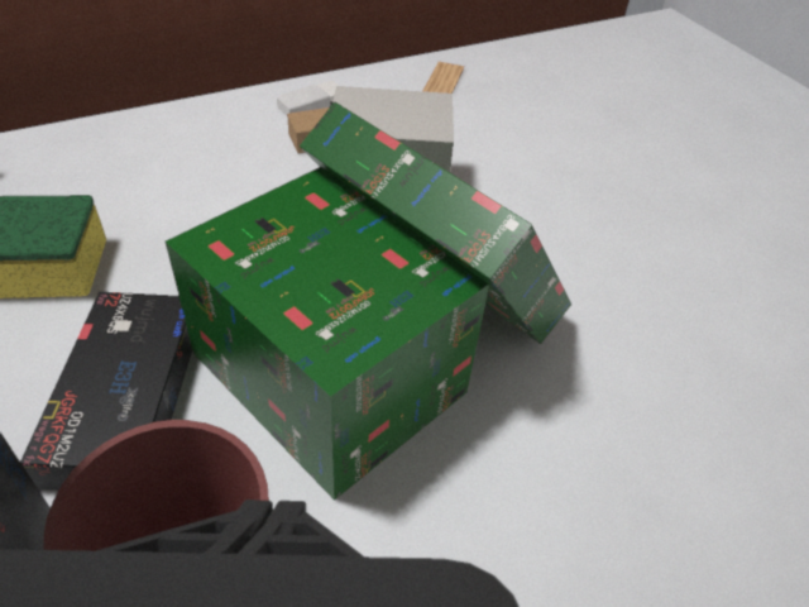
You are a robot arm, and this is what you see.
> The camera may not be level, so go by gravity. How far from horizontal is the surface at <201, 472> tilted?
82°
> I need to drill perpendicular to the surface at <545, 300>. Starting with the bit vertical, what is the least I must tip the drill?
90°
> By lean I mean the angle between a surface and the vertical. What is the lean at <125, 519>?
7°
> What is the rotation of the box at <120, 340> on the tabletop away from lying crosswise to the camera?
89°
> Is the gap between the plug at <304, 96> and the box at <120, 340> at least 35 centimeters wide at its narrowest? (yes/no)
no
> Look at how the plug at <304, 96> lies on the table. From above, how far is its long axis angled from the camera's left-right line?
38°
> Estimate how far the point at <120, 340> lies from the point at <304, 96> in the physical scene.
30 centimeters
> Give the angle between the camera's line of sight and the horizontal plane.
46°
